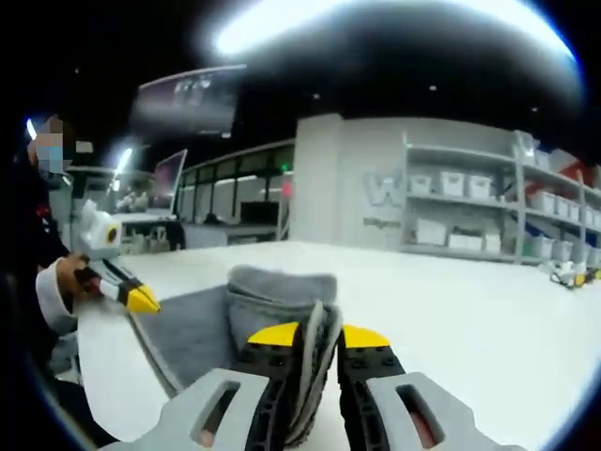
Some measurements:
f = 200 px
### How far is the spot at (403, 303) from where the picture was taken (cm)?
34.6 cm

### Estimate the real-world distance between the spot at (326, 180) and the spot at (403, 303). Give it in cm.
261.0 cm

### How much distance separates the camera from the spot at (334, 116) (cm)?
270.0 cm

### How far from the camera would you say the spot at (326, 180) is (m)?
2.801 m

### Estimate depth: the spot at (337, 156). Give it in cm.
272.5 cm

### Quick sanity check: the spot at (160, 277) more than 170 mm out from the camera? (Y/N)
Y

